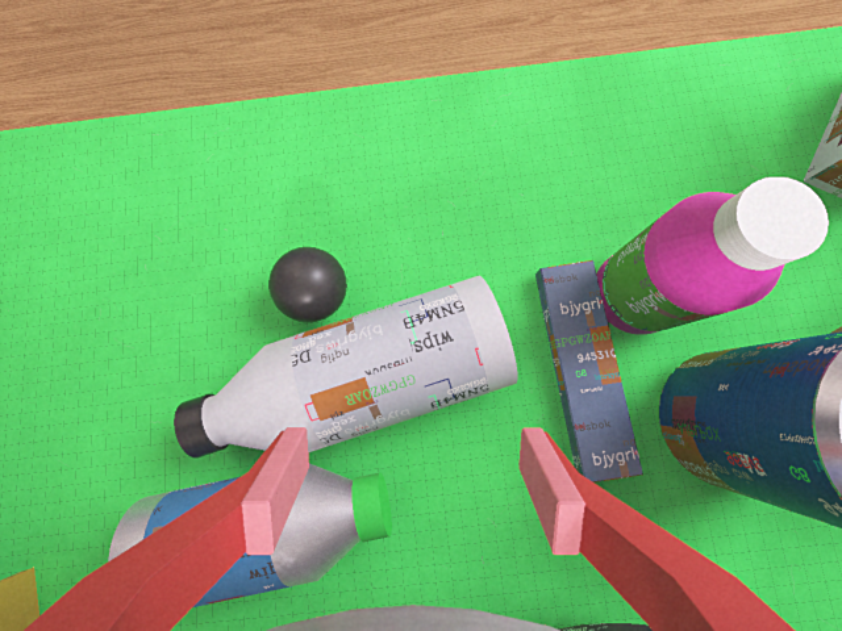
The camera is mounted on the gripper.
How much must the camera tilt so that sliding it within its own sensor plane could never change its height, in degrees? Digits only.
10
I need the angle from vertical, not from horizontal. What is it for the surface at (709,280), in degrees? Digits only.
31
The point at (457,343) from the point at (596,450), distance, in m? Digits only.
0.101
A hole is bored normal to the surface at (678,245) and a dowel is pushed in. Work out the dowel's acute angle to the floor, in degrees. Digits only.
31
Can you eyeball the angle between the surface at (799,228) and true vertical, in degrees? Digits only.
90
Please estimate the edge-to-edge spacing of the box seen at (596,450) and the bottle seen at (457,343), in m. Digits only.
0.030
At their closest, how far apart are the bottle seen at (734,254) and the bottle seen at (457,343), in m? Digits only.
0.066
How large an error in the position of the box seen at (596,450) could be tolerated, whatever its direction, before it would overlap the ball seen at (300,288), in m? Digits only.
0.111
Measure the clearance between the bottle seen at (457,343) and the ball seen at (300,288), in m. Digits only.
0.007
